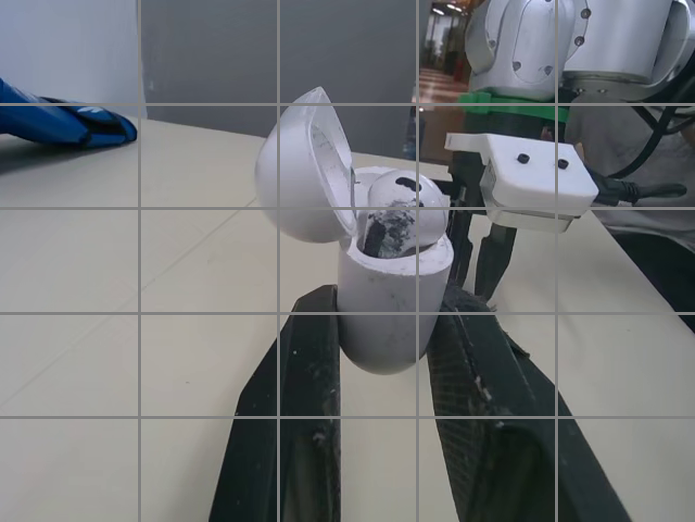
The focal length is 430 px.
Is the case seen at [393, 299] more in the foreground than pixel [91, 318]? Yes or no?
yes

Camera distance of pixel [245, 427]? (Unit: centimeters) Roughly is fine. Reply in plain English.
About 6 centimetres.

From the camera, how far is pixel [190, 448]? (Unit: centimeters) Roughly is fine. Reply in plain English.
Maybe 18 centimetres.

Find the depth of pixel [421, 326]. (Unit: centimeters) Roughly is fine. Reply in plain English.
Estimated at 8 centimetres.

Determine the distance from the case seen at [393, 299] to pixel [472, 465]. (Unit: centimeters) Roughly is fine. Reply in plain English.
Looks like 3 centimetres.

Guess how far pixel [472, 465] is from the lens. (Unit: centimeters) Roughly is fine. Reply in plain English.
Maybe 6 centimetres.

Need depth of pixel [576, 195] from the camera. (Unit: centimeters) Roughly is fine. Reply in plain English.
Roughly 18 centimetres from the viewpoint.

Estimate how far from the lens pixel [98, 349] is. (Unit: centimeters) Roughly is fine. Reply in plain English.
The depth is 23 centimetres.

